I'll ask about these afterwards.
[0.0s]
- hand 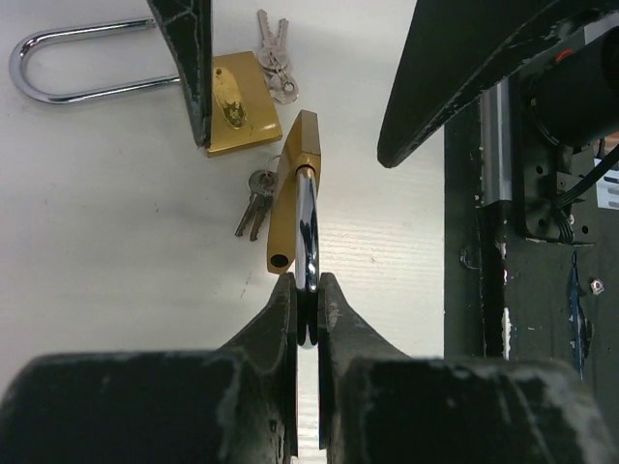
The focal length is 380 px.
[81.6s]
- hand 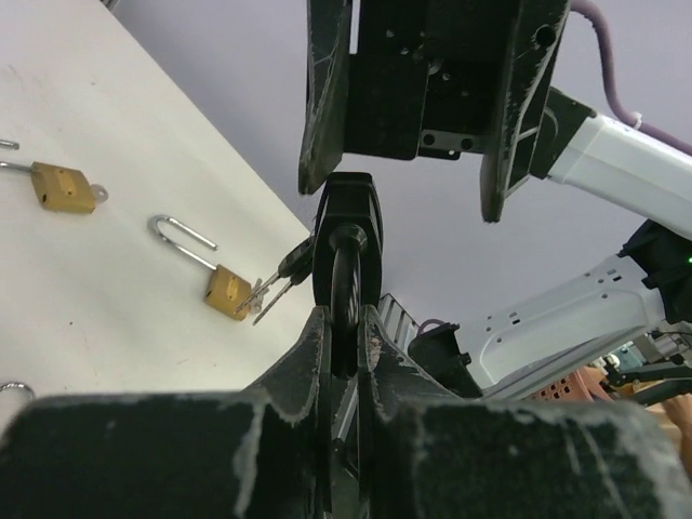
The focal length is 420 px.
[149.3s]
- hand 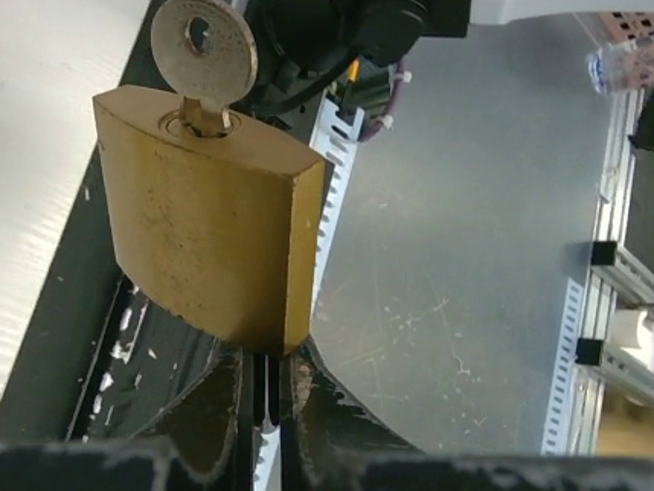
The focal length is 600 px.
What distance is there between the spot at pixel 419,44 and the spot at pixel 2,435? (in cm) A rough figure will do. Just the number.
40
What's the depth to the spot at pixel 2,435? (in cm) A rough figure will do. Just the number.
27
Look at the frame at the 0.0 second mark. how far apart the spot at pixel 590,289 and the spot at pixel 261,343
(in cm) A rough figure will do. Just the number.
29
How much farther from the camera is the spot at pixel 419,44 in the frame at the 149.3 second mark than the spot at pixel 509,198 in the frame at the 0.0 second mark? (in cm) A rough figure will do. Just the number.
22
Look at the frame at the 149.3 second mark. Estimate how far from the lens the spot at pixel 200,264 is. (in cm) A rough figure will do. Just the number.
11
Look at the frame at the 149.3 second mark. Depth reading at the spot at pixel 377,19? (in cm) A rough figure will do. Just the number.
29
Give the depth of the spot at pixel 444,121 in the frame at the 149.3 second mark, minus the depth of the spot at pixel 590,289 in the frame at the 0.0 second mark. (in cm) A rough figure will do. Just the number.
23
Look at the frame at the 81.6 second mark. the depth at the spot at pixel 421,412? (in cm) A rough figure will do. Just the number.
4
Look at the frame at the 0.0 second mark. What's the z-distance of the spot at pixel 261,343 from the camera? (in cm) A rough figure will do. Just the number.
8
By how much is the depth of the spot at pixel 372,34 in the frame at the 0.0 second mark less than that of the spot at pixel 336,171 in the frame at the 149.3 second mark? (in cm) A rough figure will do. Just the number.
15
